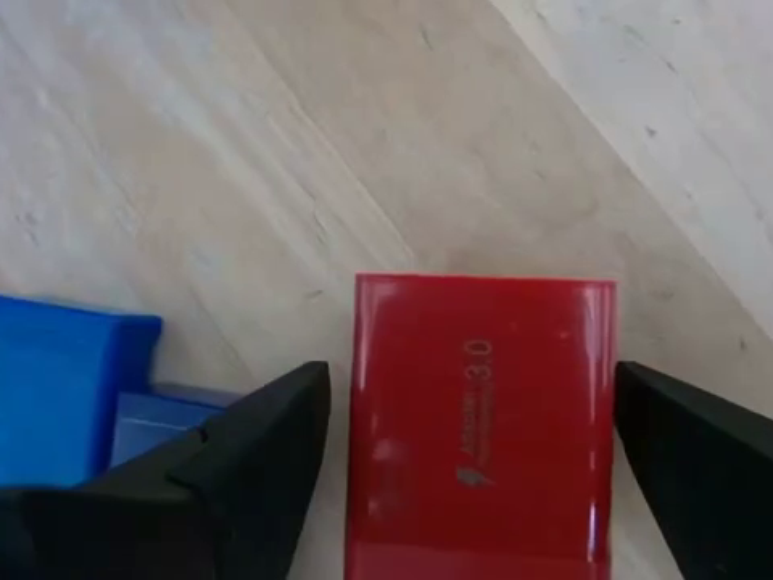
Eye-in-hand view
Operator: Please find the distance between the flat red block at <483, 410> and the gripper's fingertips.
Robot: 2.3 centimeters
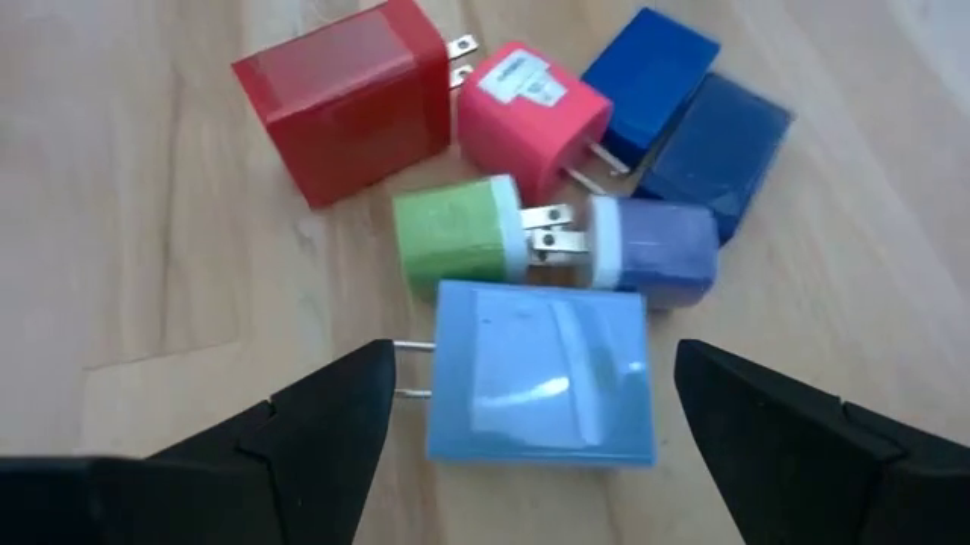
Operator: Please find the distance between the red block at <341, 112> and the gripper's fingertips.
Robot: 8.2 centimeters
